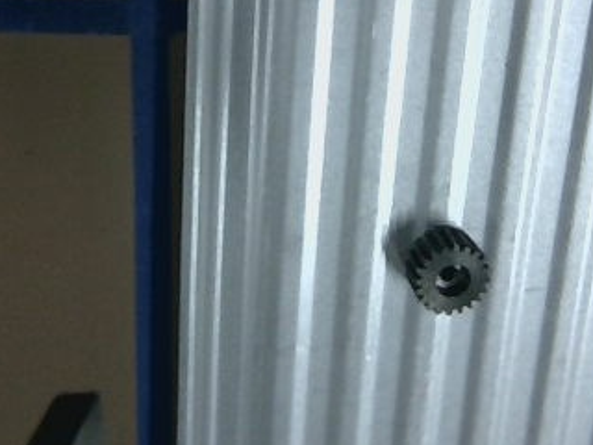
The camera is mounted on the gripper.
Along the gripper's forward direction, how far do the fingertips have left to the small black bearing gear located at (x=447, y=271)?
80 millimetres.
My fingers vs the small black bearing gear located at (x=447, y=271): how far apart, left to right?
Right by 30 millimetres.
